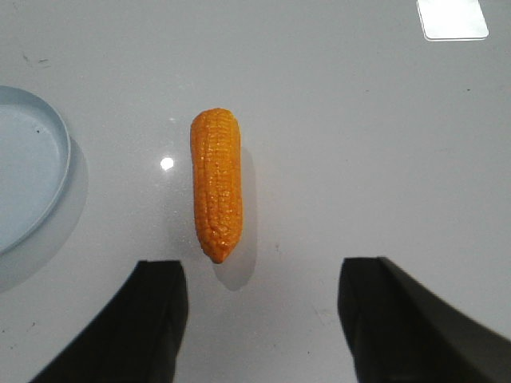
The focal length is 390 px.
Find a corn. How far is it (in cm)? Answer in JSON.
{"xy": [215, 140], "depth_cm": 32.5}
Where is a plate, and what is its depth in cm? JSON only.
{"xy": [34, 136], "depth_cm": 38.7}
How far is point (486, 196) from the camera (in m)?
0.342
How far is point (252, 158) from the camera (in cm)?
36.8
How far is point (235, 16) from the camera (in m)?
0.454
